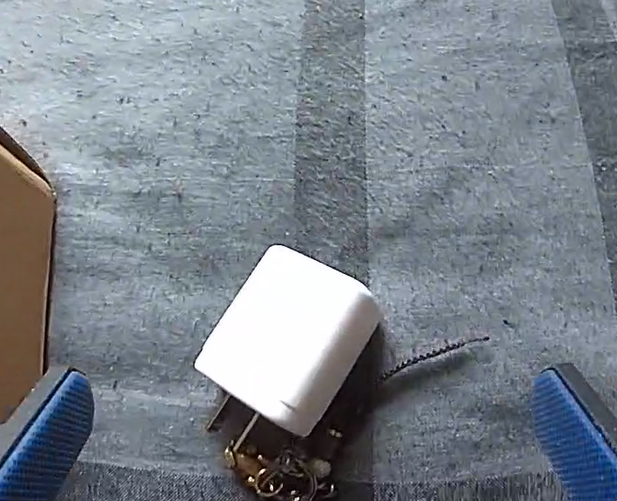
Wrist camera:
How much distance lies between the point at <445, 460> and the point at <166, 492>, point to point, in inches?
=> It comes to 3.8 in.
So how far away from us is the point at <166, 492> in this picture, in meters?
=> I'd say 0.172 m.
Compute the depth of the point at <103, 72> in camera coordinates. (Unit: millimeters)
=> It's 231 mm away.
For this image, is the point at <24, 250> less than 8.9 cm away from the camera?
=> nope
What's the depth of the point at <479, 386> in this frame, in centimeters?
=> Somewhere near 16.8 cm.
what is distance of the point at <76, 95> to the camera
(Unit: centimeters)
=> It's roughly 22.9 cm from the lens.
